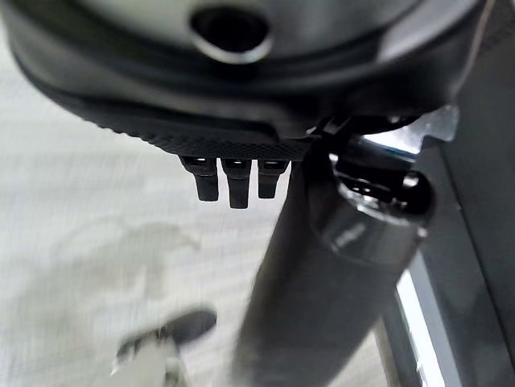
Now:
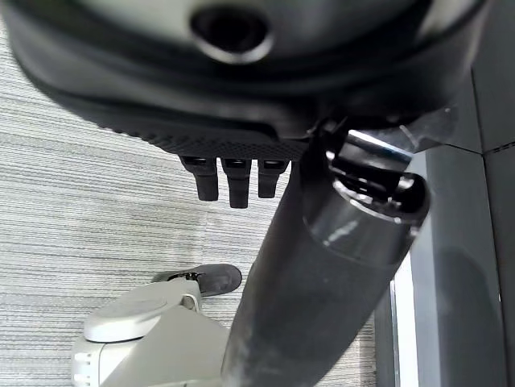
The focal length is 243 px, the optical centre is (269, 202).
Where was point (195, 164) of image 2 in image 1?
on the gripper
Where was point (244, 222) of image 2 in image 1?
hidden
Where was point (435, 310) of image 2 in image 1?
hidden
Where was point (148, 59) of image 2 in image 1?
on the gripper
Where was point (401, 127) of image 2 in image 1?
on the gripper
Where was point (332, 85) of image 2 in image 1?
on the gripper
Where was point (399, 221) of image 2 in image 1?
on the gripper
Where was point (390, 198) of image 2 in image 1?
on the gripper
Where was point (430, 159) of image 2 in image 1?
hidden
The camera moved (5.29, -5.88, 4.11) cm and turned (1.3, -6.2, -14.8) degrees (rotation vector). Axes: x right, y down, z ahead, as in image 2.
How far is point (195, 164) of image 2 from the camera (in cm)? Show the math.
Same point in image 1: it moves with the camera, so can't triangulate
Depth ≈ 11.3 cm
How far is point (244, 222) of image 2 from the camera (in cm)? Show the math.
Same point in image 1: hidden, so can't triangulate
Depth ≈ 61.2 cm
